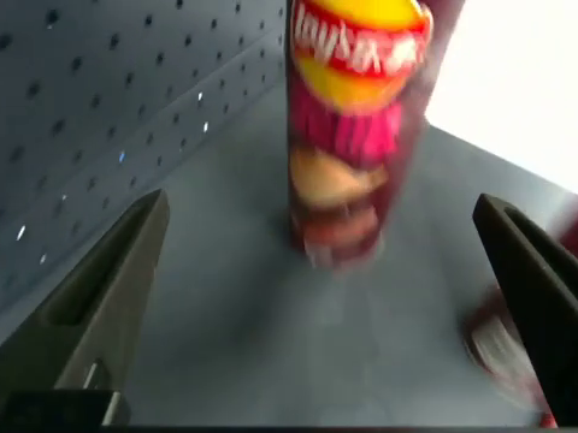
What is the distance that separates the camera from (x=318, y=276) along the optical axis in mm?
258

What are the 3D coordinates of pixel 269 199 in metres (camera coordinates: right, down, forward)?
(-0.016, -0.013, 0.296)

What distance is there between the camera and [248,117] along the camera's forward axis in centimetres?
34.9

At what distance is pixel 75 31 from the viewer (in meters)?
0.21

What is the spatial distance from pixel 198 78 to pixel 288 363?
0.22m

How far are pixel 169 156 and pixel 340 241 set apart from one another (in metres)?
0.16

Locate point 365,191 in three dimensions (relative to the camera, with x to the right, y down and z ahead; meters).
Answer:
(0.037, -0.012, 0.195)

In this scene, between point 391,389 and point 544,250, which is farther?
point 391,389

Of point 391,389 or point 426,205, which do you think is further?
point 426,205

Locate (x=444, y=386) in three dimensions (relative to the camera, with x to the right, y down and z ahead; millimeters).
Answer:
(87, 96, 217)

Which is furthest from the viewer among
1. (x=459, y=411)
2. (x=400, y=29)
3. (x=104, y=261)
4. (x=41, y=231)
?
(x=41, y=231)

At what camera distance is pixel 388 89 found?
14.8 cm

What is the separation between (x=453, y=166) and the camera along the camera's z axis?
0.31 meters

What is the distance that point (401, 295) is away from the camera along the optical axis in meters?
0.25

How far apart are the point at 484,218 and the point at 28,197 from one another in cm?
24.4

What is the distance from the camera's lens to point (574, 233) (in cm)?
14.3

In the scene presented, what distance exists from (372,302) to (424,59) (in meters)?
0.15

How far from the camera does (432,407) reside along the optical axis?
21.1cm

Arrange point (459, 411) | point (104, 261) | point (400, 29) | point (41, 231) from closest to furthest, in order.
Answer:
point (104, 261) < point (400, 29) < point (459, 411) < point (41, 231)

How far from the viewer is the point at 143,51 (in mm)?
250

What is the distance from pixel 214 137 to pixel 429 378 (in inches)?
9.61

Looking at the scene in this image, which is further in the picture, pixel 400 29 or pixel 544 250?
pixel 400 29

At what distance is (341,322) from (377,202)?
81mm
